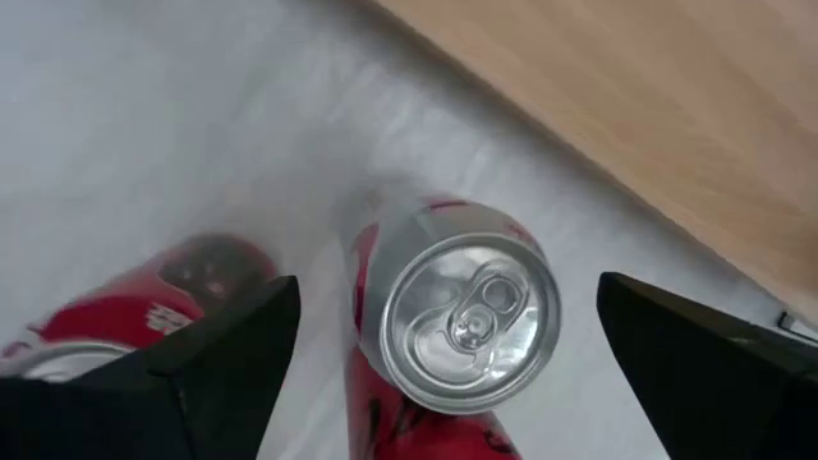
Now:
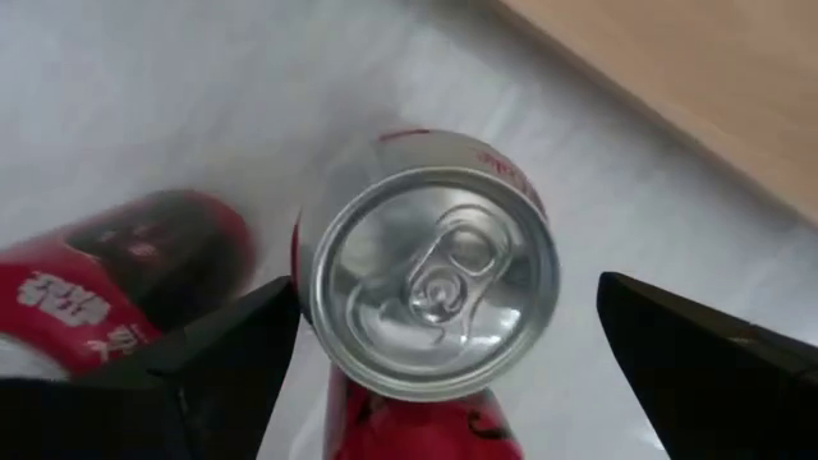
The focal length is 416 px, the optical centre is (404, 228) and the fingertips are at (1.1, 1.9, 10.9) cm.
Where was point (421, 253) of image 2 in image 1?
[464, 296]
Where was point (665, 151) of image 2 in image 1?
[630, 213]
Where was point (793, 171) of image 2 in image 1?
[730, 237]
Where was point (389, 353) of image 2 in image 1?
[433, 373]
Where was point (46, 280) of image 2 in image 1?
[163, 310]
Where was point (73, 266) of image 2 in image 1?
[176, 299]
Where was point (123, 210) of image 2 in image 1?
[185, 252]
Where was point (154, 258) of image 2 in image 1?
[224, 295]
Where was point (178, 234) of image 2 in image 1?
[234, 274]
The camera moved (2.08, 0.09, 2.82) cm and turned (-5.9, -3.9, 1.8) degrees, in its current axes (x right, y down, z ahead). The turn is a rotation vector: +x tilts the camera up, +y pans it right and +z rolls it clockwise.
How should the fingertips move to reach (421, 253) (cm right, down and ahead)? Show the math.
In image 1: (464, 296)
Lens distortion: small
Corrected for the turn = (464, 296) rotated by (5.9, 3.9, -1.8) degrees = (494, 251)
Shift in x = 494 - 421 = 73 px
Pixels from centre = 494 - 404 = 90 px
Depth = (focal length × move right - pixels from centre × move ahead) / shift = (416 × 2.08 - 90 × 2.82) / 73 = (865.28 - 253.8) / 73 = 611.48 / 73 = 8.4 cm
Right of the camera = (x - centre x) × depth / focal length = (421 - 404) × 8.4 / 416 = 0.3 cm
Down from the camera = (y - centre y) × depth / focal length = (253 - 228) × 8.4 / 416 = 0.5 cm
From the fingertips = (right, down, depth) - fingertips = (0.3, 0.5, 8.4) - (1.1, 1.9, 10.9) = (-0.8, -1.4, -2.5) cm
Between the fingers? no
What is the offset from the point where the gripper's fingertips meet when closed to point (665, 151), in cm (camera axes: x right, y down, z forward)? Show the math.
In image 1: (630, 213)
Lens distortion: small
Corrected for the turn = (630, 213) rotated by (5.9, 3.9, -1.8) degrees = (669, 160)
Shift in y = 160 - 151 = 9 px, too small to triangulate
Estimated depth ≈ 21.6 cm
Right of the camera = (x - centre x) × depth / focal length = (665 - 404) × 21.6 / 416 = 13.6 cm
Down from the camera = (y - centre y) × depth / focal length = (151 - 228) × 21.6 / 416 = -4.0 cm
From the fingertips = (right, down, depth) - fingertips = (13.6, -4.0, 21.6) - (1.1, 1.9, 10.9) = (12.5, -5.9, 10.7) cm
Between the fingers? no
